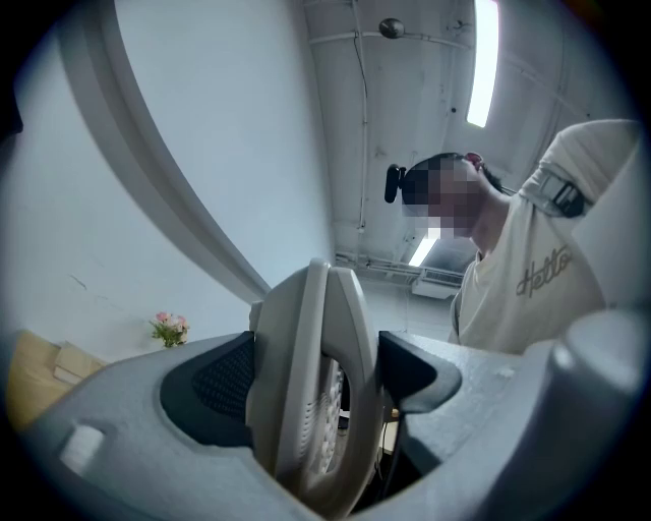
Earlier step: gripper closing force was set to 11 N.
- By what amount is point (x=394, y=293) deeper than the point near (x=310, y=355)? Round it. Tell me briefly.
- Depth-wise, point (x=394, y=293) exceeds the point near (x=310, y=355) by 328 cm.
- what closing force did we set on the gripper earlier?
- The gripper closing force was set to 11 N.
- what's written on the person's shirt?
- "Hello" in script lettering
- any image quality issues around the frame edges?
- Dark vignetting and fisheye distortion
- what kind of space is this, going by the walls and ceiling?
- It's an indoor room with plain white walls and exposed pipes along the ceiling.
